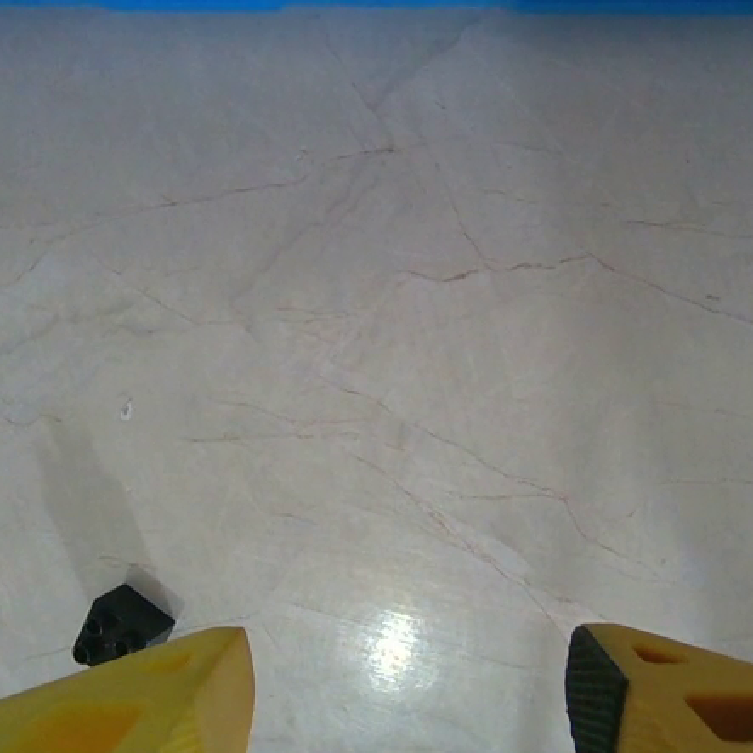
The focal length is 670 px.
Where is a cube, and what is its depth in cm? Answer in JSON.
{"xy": [124, 624], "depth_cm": 28.7}
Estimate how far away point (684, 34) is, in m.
0.214
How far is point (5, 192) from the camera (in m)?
0.301
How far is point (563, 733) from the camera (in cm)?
25.4
